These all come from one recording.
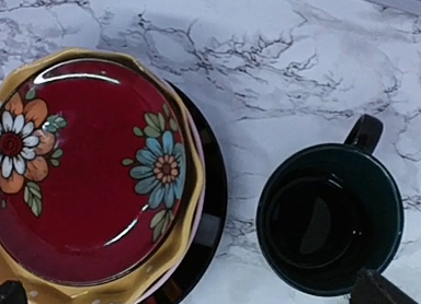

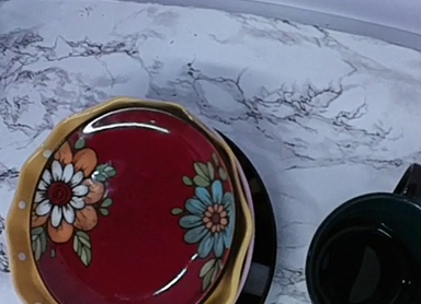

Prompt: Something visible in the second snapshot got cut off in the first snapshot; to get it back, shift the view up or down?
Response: up

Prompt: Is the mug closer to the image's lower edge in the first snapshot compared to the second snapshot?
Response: no

